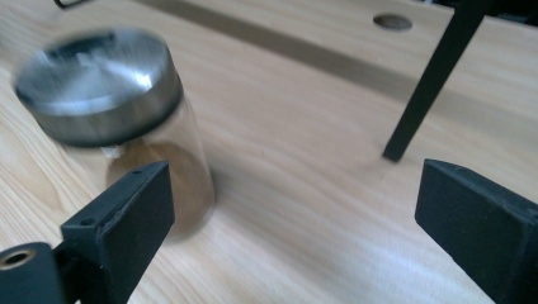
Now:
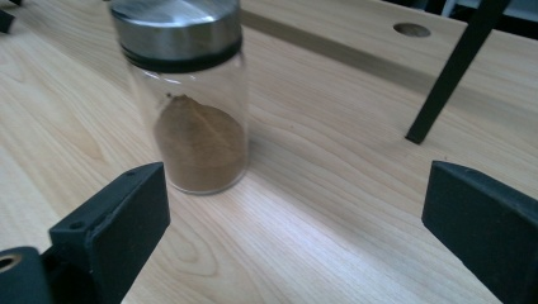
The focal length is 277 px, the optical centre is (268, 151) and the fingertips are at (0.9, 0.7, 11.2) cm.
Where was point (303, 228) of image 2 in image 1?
[272, 274]
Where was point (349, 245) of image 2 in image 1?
[320, 291]
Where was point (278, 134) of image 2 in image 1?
[247, 162]
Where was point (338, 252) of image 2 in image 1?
[307, 300]
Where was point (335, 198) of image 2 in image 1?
[306, 235]
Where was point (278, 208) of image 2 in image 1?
[247, 252]
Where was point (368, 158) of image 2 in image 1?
[342, 185]
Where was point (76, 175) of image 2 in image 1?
[32, 229]
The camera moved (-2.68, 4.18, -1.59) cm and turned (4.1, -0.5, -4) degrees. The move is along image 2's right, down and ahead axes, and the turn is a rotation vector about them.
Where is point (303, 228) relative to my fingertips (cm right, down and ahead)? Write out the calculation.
Match in image 1: (272, 274)
Lens distortion: small
Corrected for the turn = (272, 274) rotated by (-4.1, 0.5, 4) degrees = (265, 299)
Parallax in y = 299 - 228 = 71 px
Pixels from centre = 299 - 151 = 148 px
Depth = (focal length * move down - pixels from centre * move ahead) / parallax = (277 * 4.18 - 148 * (-1.59)) / 71 = (1157.86 - (-235.32)) / 71 = 1393.18 / 71 = 19.6 cm
Right of the camera = (x - centre x) * depth / focal length = (303 - 268) * 19.6 / 277 = 2.5 cm
Down from the camera = (y - centre y) * depth / focal length = (228 - 151) * 19.6 / 277 = 5.4 cm
From the fingertips = (right, down, depth) - fingertips = (2.5, 5.4, 19.6) - (0.9, 0.7, 11.2) = (1.6, 4.7, 8.4) cm
Between the fingers? no
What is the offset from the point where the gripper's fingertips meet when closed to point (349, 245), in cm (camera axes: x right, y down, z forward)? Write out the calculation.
Match in image 1: (320, 291)
Lens distortion: small
Corrected for the turn = (320, 291) rotated by (-4.1, 0.5, 4) degrees = (314, 321)
Parallax in y = 321 - 245 = 76 px
Pixels from centre = 321 - 151 = 170 px
Depth = (focal length * move down - pixels from centre * move ahead) / parallax = (277 * 4.18 - 170 * (-1.59)) / 76 = (1157.86 - (-270.3)) / 76 = 1428.16 / 76 = 18.8 cm
Right of the camera = (x - centre x) * depth / focal length = (349 - 268) * 18.8 / 277 = 5.5 cm
Down from the camera = (y - centre y) * depth / focal length = (245 - 151) * 18.8 / 277 = 6.4 cm
From the fingertips = (right, down, depth) - fingertips = (5.5, 6.4, 18.8) - (0.9, 0.7, 11.2) = (4.6, 5.7, 7.6) cm
Between the fingers? no
